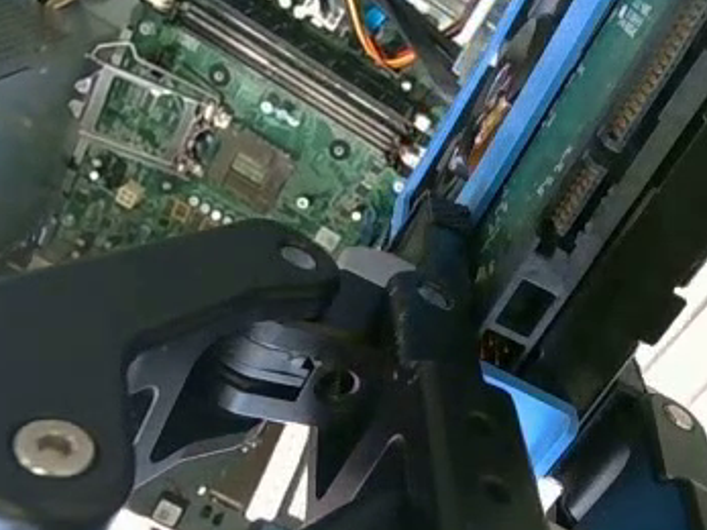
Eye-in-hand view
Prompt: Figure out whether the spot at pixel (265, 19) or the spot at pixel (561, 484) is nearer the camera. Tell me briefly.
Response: The spot at pixel (561, 484) is closest.

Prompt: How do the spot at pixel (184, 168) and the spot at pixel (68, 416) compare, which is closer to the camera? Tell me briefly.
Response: the spot at pixel (68, 416)

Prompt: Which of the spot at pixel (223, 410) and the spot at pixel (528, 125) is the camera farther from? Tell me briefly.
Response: The spot at pixel (528, 125) is the more distant one.

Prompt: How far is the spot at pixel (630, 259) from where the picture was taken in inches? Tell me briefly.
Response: Roughly 4.6 inches from the viewpoint.

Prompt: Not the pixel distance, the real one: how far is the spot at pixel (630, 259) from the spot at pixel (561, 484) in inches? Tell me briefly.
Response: 1.5 inches

